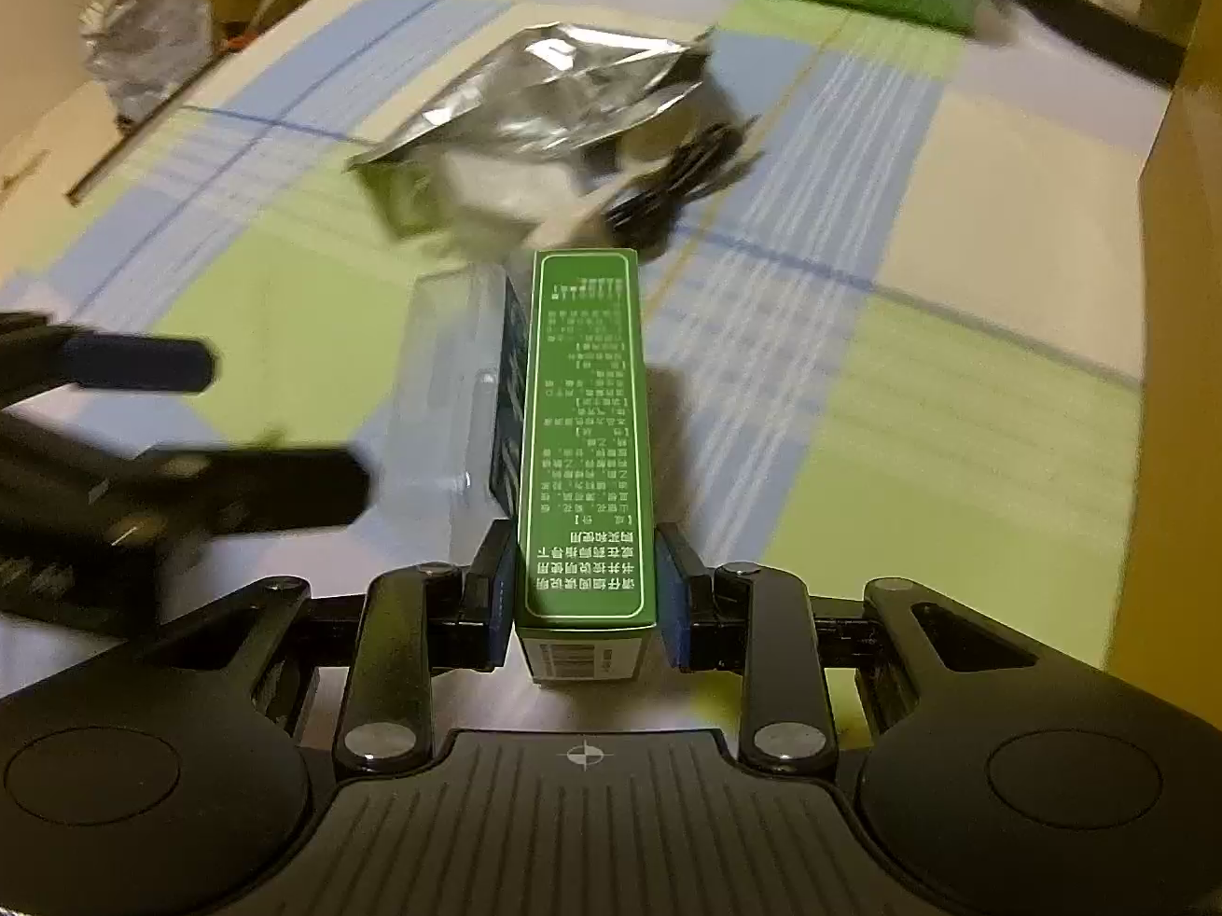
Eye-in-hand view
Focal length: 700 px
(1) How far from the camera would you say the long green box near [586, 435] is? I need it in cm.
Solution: Approximately 13.1 cm.
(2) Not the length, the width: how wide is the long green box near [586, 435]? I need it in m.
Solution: Approximately 0.024 m.
